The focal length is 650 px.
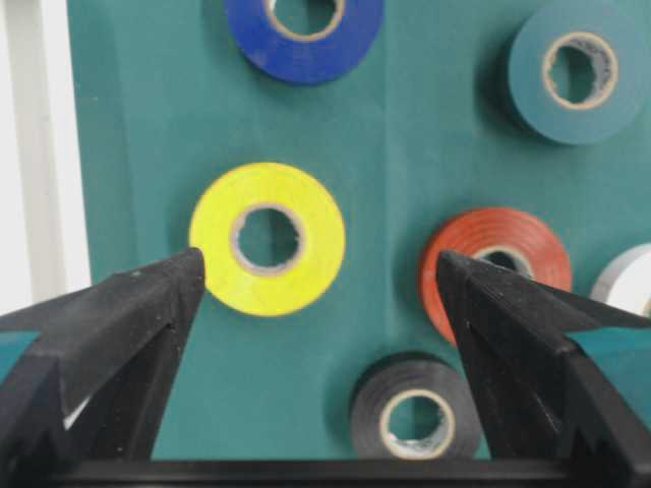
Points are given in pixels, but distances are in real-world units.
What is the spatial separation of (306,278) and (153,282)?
0.609ft

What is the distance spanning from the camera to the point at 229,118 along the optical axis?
0.326 metres

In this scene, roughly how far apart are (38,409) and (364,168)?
257 mm

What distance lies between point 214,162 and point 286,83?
0.053 m

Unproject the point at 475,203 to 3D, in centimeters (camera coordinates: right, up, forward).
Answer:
(8.2, 1.8, 33.5)

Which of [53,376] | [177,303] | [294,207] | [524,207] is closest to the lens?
[53,376]

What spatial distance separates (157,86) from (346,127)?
0.318 feet

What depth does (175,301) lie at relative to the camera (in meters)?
0.140

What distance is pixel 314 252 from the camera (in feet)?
1.030

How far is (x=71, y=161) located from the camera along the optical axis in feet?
0.935

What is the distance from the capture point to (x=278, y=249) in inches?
13.09

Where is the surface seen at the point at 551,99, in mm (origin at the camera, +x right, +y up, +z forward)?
(114, 68, 313)

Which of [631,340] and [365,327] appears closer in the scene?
[631,340]

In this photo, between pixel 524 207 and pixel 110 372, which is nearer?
pixel 110 372

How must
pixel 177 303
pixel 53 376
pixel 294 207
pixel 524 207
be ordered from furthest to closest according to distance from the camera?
pixel 524 207
pixel 294 207
pixel 177 303
pixel 53 376

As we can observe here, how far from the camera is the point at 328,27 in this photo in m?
0.307

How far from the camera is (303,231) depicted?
313mm

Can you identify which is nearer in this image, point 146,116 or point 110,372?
point 110,372

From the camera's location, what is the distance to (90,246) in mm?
328

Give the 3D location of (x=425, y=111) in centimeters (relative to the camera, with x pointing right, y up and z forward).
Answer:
(5.6, 6.5, 33.0)

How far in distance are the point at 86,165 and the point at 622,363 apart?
287 mm

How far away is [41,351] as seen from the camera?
3.70 inches
